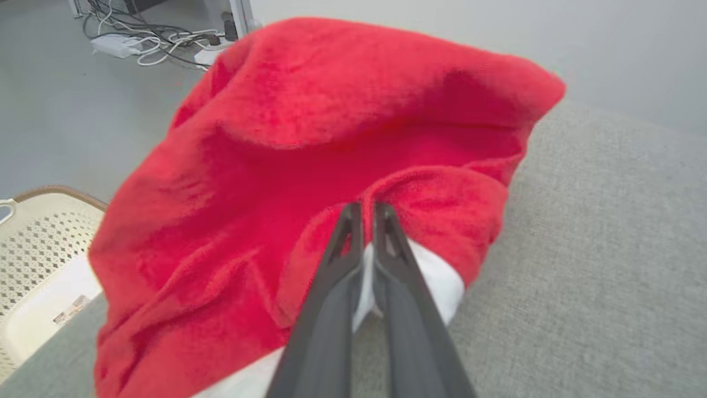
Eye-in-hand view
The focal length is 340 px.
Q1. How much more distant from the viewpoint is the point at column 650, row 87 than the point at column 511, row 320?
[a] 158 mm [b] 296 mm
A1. b

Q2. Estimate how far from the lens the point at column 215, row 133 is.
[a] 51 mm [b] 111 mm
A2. b

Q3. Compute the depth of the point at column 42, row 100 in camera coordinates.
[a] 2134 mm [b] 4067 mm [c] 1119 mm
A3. c

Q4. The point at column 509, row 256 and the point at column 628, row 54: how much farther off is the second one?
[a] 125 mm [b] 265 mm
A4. b

